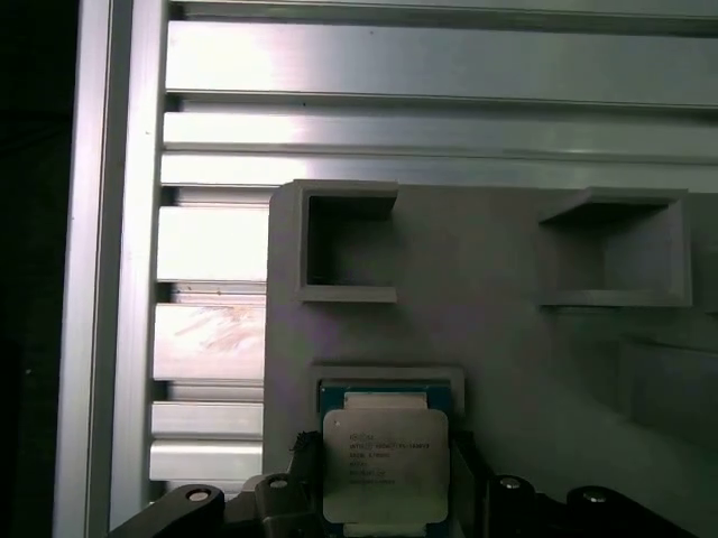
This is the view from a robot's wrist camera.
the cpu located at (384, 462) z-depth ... 15 cm
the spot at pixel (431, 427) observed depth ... 15 cm
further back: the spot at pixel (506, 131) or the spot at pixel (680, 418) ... The spot at pixel (506, 131)
